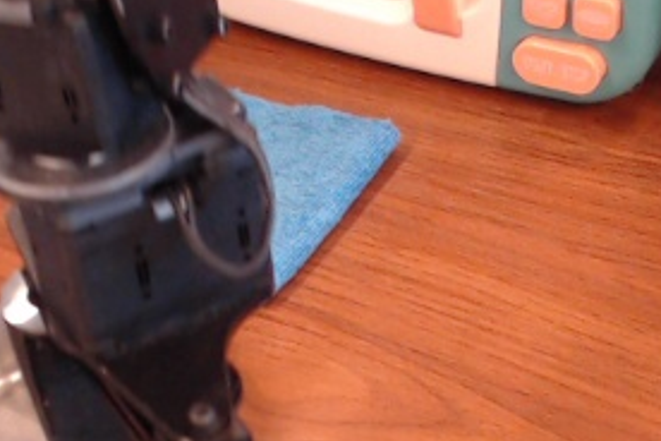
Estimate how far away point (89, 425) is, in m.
0.377
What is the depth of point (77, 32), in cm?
26.8
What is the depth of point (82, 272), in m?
0.300
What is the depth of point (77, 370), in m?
0.370
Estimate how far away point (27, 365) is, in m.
0.359
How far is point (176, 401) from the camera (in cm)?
30.2
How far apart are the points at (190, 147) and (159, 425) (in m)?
0.059
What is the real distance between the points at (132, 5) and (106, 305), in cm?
6.8
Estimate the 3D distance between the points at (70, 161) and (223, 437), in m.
0.062
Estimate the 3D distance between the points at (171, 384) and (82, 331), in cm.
2.4
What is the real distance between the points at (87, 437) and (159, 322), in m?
0.072
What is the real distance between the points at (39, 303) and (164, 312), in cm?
5.0
